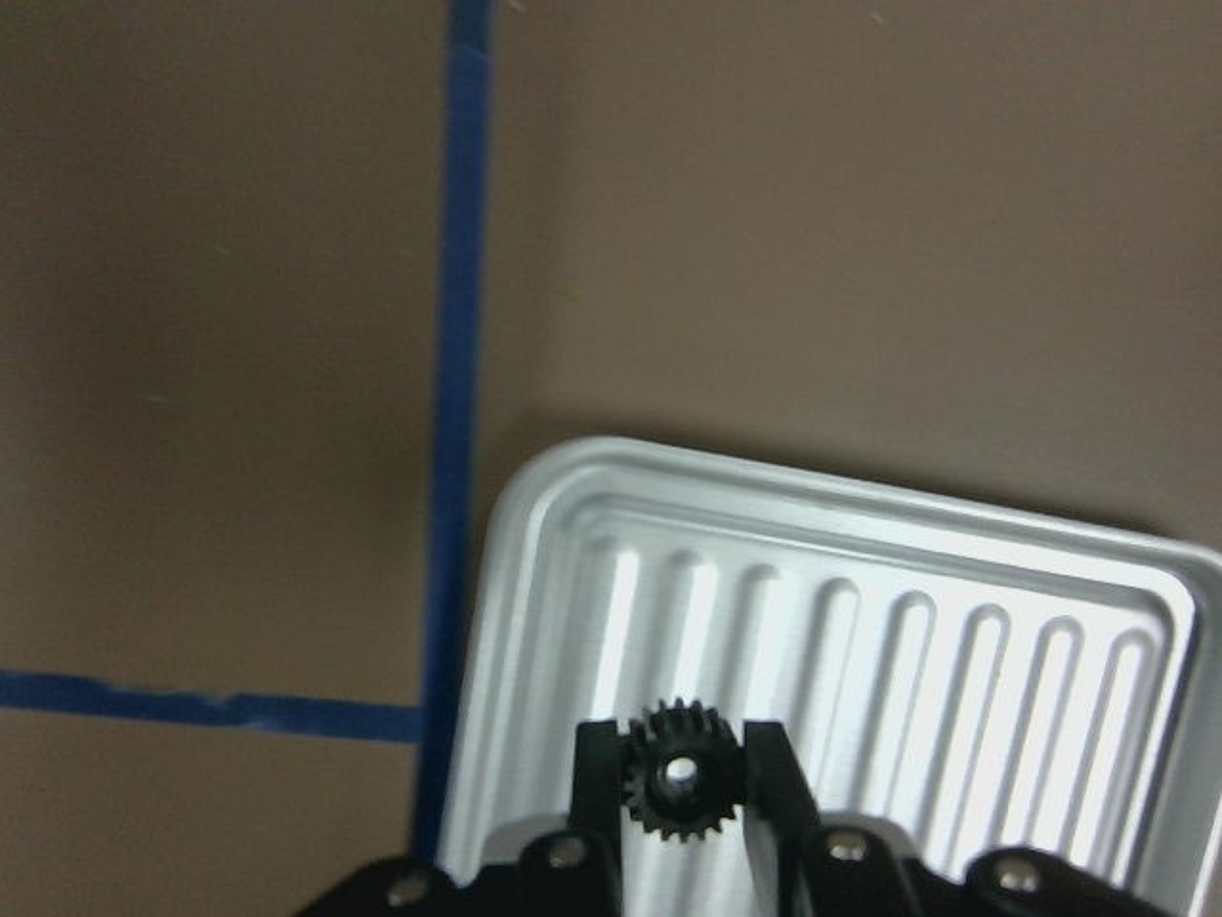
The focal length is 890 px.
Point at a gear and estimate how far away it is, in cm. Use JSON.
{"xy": [680, 749], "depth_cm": 14.5}
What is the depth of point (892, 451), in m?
0.241
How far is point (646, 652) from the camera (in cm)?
24.2
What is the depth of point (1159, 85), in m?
0.230
